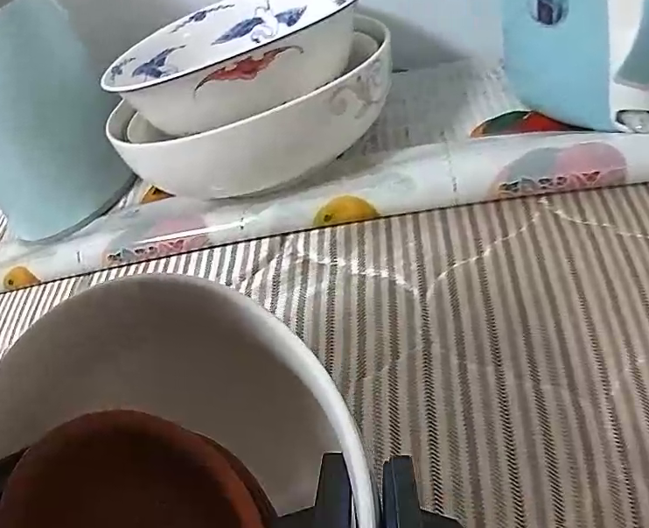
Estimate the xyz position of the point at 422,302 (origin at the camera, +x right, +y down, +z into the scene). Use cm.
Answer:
(4.9, 1.9, 26.5)

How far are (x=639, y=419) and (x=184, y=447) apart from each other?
183 mm

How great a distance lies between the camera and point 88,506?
0.115 m

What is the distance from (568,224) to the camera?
0.898ft

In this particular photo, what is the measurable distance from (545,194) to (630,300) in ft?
0.284

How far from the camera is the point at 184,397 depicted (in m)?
0.141

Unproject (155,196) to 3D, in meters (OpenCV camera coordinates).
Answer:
(-0.129, -0.053, 0.395)

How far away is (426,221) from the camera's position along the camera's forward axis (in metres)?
0.301

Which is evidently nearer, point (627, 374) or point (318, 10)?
point (627, 374)

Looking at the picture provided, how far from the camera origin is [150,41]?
1.231 ft

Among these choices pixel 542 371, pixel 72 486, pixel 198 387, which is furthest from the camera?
pixel 542 371

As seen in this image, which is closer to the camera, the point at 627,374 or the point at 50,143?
the point at 627,374

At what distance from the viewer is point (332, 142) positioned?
0.988 ft

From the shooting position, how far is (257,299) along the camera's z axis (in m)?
0.294

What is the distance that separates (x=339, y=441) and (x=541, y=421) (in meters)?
0.142

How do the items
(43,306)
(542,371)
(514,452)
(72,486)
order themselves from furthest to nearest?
(43,306), (542,371), (514,452), (72,486)

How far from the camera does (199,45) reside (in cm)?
39.6

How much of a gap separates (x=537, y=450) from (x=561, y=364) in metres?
0.044

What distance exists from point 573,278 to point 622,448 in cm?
9.3

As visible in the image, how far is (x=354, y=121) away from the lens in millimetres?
300

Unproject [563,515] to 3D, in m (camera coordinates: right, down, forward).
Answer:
(0.091, 0.095, 0.175)

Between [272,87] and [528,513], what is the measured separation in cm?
24.4

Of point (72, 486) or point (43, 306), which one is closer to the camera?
point (72, 486)
